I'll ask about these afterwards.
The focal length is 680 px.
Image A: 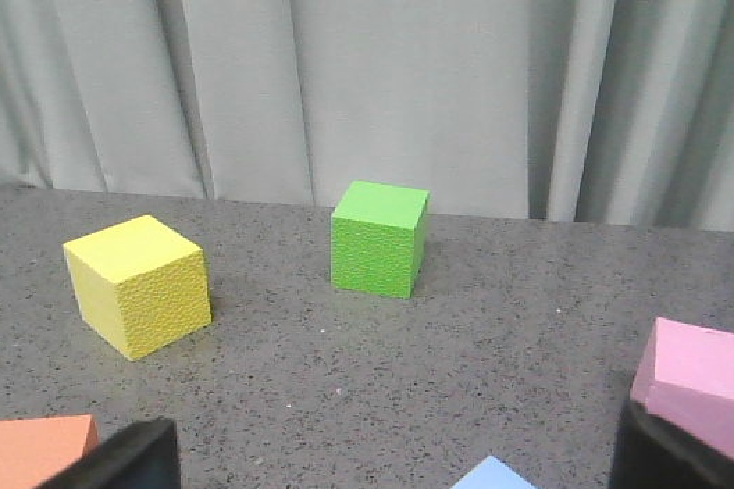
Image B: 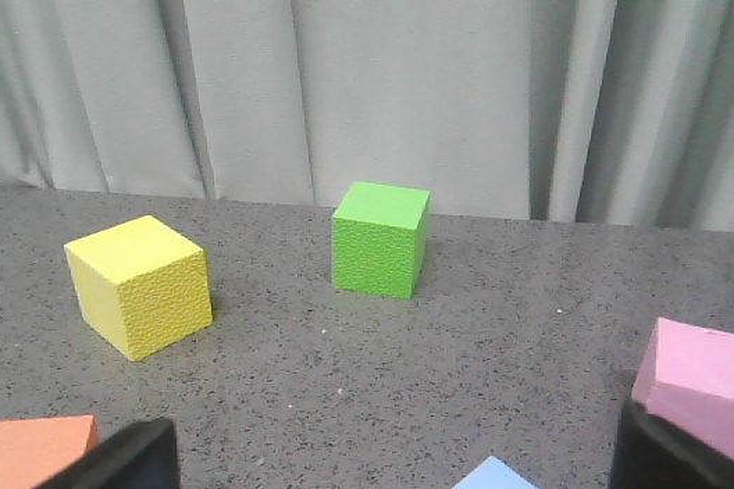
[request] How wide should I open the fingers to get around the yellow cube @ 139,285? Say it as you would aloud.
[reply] nine centimetres
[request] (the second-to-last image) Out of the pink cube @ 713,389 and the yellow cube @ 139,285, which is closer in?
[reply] the pink cube
